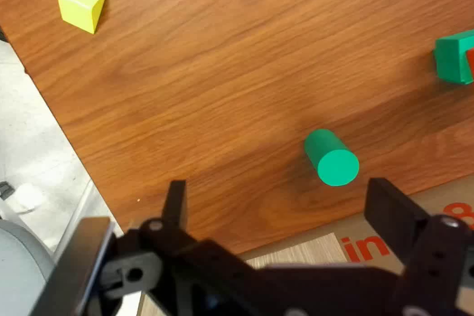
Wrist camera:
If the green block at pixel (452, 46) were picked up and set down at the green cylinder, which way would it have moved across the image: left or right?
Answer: left
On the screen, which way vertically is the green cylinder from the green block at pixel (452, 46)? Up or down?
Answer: down
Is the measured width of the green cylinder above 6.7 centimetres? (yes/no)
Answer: no
